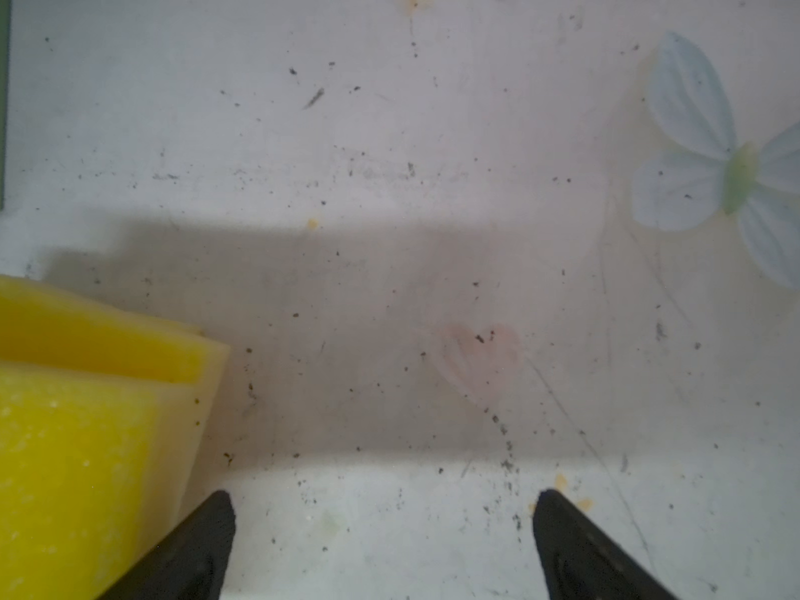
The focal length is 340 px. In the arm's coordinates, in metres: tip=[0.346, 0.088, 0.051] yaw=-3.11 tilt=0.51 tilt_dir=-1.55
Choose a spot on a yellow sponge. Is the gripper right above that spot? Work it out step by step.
Yellow sponge: at (45, 448)
Where the gripper would land: (380, 454)
Offset right in the image ≈ -0.069 m
Offset up in the image ≈ 0.024 m
Image right, in the arm's axes = (cos(yaw), sin(yaw)) = (cos(-3.11), sin(-3.11)) = (-1.000, -0.032)
Image up, in the arm's axes = (-sin(yaw), cos(yaw)) = (0.032, -1.000)
Move = offset right × image right + offset up × image up = -0.069 × (-1.000, -0.032) + 0.024 × (0.032, -1.000) = (0.070, -0.022) m
Goal = tip + move = (0.346, 0.088) + (0.070, -0.022) = (0.416, 0.066) m
Length of the move = √(0.070² + (-0.022)²) = 0.073 m
Lined up (within 0.02 m)? 0.073 ≥ 0.02, so no
